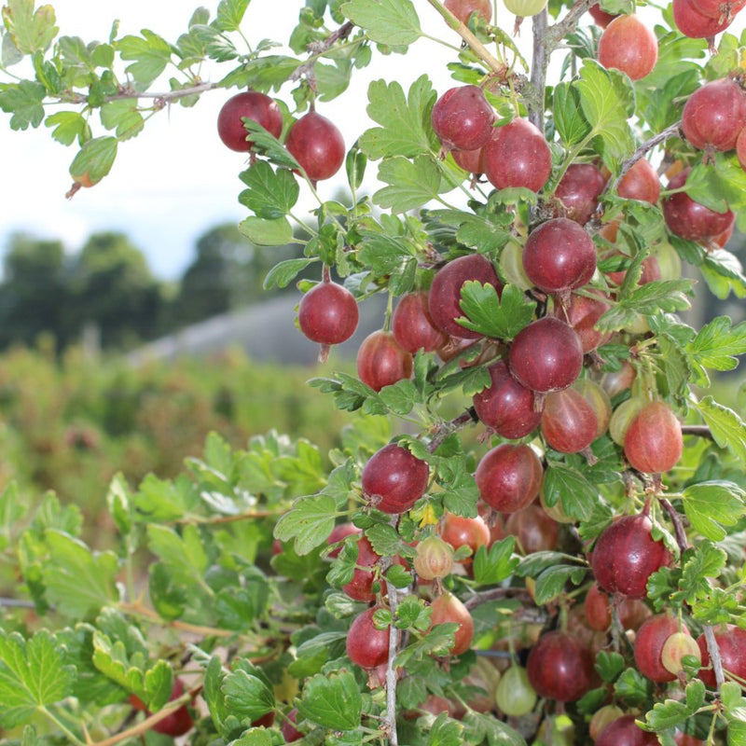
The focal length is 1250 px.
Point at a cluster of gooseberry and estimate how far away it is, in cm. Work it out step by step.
Location: (298, 139)
Endpoints: (221, 108), (343, 157)
Size in pixels = √((343 − 221)² + (157 − 108)²) = 131 px
True size ≈ 4.2 cm
Depth = focal length × true size ÷ size in pixels = 1250 × 4.2 ÷ 131 = 40.1 cm
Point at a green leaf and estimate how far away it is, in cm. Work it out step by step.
Location: (607, 107)
Endpoints: (593, 60), (623, 158)
Size in pixels = √((623 − 593)² + (158 − 60)²) = 102 px
True size ≈ 3.0 cm
Depth = focal length × true size ÷ size in pixels = 1250 × 3.0 ÷ 102 = 36.8 cm
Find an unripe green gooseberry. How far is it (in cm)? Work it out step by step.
Location: (515, 693)
Endpoints: (514, 666), (517, 716)
Size in pixels = √((517 − 514)² + (716 − 666)²) = 50 px
True size ≈ 1.8 cm
Depth = focal length × true size ÷ size in pixels = 1250 × 1.8 ÷ 50 = 45.0 cm
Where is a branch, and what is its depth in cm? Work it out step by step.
Location: (145, 94)
Endpoints: (62, 100), (218, 87)
Size in pixels = √((218 − 62)² + (100 − 87)²) = 157 px
True size ≈ 5.1 cm
Depth = focal length × true size ÷ size in pixels = 1250 × 5.1 ÷ 157 = 40.6 cm
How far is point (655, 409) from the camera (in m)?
0.389
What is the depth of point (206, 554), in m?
0.536
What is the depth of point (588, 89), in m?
0.366
